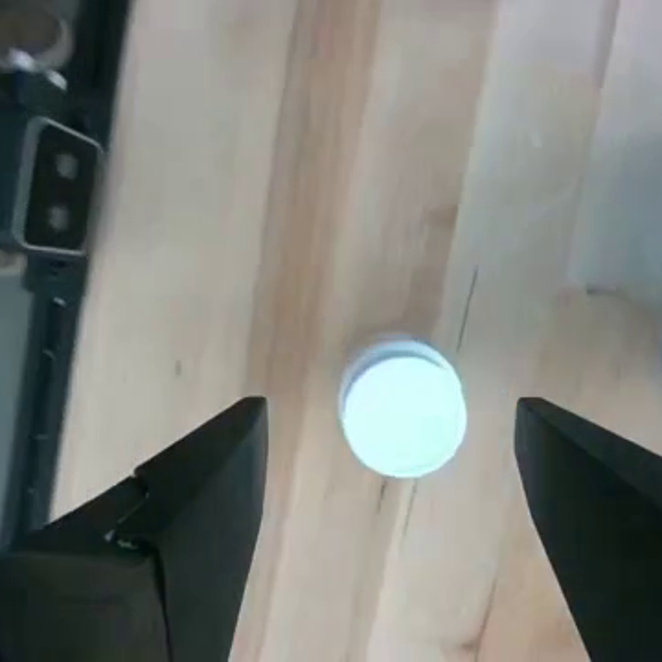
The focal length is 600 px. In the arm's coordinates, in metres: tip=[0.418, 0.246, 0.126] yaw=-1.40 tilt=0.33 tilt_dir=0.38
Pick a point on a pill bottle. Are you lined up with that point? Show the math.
Pill bottle: pixel (403, 409)
Where the gripper would land: (401, 383)
Offset right in the picture ≈ 0.001 m
Offset up in the picture ≈ -0.008 m
Picture right, in the arm's axes = (cos(yaw), sin(yaw)) = (cos(-1.40), sin(-1.40)) = (0.170, -0.985)
Picture up, in the arm's axes = (-sin(yaw), cos(yaw)) = (0.985, 0.170)
Move = offset right × picture right + offset up × picture up = 0.001 × (0.170, -0.985) + (-0.008) × (0.985, 0.170) = (-0.008, -0.002) m
New position = tip + move = (0.418, 0.246) + (-0.008, -0.002) = (0.410, 0.244) m
Length of the move = √((-0.008)² + (-0.002)²) = 0.008 m
Lined up (within 0.02 m)? 0.008 < 0.02, so yes
